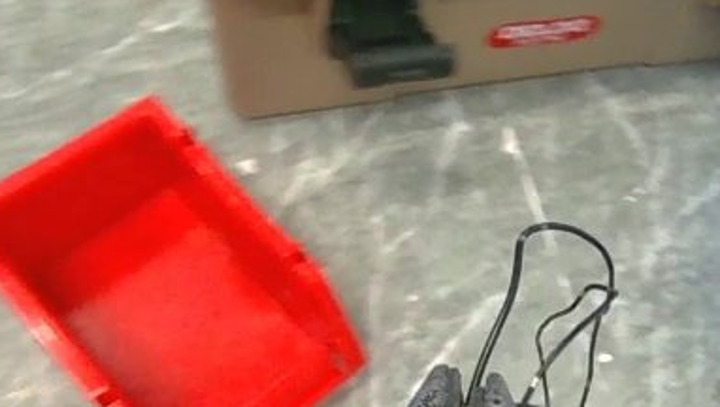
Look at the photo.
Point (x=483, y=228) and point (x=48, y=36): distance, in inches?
12.0 inches.
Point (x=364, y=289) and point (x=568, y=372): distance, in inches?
5.4 inches.
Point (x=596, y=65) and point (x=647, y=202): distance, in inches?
4.3 inches.
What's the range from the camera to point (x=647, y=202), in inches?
21.8 inches.
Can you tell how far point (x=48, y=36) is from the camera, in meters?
0.578 meters.
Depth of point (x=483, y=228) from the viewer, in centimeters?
53.4 centimeters.
